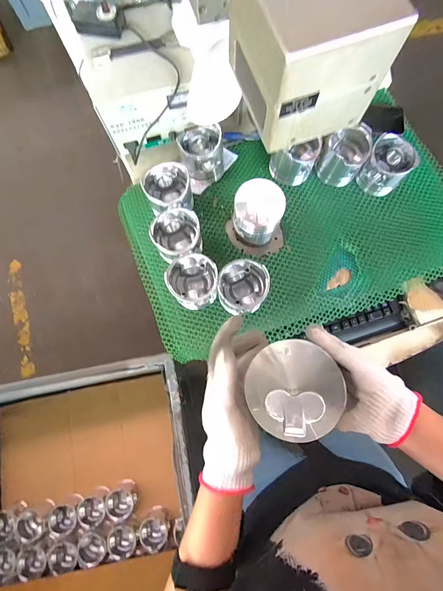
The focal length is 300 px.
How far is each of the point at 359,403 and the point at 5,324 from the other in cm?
180.6

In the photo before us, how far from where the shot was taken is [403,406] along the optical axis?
0.974ft

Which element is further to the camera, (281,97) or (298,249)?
(298,249)

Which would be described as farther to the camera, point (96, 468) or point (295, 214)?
point (96, 468)

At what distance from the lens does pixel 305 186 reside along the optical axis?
0.648 m

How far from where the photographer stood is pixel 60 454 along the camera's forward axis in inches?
40.26

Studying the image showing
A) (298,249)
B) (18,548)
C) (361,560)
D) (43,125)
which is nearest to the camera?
(361,560)

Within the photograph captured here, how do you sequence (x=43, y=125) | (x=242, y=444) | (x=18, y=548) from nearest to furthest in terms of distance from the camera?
(x=242, y=444) < (x=18, y=548) < (x=43, y=125)

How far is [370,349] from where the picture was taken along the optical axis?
25.23 inches

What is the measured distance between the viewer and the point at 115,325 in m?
1.487

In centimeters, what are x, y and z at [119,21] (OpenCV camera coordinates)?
(-18.9, -50.9, 55.5)

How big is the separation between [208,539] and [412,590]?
169 millimetres

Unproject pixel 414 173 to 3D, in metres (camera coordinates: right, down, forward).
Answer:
(0.428, -0.270, 0.661)

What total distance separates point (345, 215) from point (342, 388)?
0.481 metres

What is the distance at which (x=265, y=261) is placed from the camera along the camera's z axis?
604 mm

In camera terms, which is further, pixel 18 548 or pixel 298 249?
pixel 18 548

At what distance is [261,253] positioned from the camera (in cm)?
62.0

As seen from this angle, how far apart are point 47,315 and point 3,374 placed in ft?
1.659

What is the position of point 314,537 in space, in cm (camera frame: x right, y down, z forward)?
(7.5, 19.5, 24.0)

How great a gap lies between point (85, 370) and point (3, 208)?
134.4cm

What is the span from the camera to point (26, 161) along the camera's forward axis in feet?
4.959

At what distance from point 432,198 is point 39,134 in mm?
1716

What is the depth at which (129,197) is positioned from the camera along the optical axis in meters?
0.655
